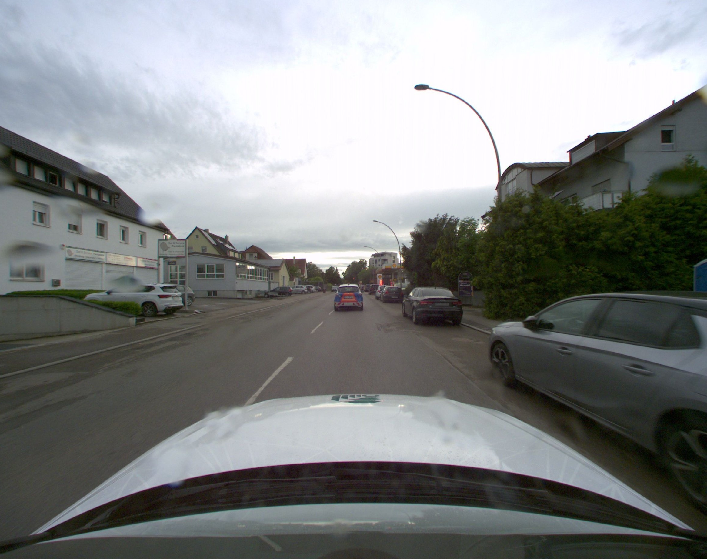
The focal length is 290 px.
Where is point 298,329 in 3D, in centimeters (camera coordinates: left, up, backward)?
(189, -171, -1010)

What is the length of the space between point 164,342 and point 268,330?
3.05 metres

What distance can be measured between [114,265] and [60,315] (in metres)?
14.0

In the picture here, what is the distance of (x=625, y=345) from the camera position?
2.53m

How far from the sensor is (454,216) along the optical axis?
25.8m

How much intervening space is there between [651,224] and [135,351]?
1637cm

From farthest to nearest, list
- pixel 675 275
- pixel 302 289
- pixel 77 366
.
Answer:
1. pixel 302 289
2. pixel 675 275
3. pixel 77 366

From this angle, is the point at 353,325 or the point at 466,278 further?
the point at 466,278

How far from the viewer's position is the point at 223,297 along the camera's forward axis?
30.3m

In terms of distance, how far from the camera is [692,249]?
1052cm

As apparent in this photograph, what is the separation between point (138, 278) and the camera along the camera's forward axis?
84.4 feet

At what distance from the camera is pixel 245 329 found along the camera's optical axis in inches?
425

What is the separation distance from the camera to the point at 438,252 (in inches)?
878

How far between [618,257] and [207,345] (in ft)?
45.0

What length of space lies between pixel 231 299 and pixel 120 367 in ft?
80.8

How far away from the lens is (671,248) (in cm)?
1072

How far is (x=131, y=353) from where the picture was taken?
723 centimetres

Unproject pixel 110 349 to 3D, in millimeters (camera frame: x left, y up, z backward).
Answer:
(6429, -1845, -7710)

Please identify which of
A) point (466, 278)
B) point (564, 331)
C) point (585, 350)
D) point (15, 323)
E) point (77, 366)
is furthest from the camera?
point (466, 278)

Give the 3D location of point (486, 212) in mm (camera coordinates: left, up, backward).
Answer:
(-5823, 2884, -12981)

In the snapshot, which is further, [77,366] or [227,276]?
[227,276]

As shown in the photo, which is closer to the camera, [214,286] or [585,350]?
[585,350]

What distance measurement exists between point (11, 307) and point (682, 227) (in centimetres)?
2550
